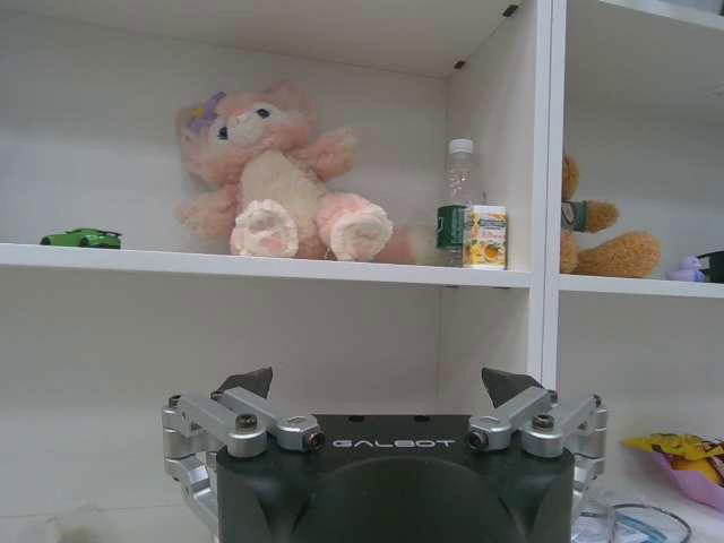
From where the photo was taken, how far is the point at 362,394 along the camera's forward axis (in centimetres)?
69.0

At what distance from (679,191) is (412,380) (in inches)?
25.18

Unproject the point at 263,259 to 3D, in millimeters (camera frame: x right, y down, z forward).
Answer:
(-89, -15, 424)

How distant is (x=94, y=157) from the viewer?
60.7 cm

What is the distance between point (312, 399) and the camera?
0.67 meters

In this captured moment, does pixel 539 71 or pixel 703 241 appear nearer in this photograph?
pixel 539 71

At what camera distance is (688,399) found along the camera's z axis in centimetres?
84.4

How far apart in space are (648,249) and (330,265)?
425 mm

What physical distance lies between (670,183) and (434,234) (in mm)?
541

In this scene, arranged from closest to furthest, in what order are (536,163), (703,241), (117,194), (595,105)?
(536,163), (117,194), (595,105), (703,241)

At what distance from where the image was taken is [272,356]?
0.66 m

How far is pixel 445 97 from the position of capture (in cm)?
73.0

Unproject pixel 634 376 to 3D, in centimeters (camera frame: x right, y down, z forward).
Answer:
(51.6, 18.9, 81.7)

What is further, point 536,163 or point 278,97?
point 278,97

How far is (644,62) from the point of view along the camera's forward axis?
64.9 cm

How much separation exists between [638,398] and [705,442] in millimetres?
114

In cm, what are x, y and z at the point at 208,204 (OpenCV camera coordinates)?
(-18.6, -8.9, 55.8)

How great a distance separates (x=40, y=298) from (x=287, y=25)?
494mm

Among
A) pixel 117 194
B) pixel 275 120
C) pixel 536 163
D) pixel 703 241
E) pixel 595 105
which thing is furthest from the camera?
pixel 703 241

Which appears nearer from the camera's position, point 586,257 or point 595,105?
point 586,257

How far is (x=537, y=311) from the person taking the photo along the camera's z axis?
0.49 metres

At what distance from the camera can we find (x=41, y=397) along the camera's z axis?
588 millimetres

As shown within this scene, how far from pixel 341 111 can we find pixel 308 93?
0.185 ft
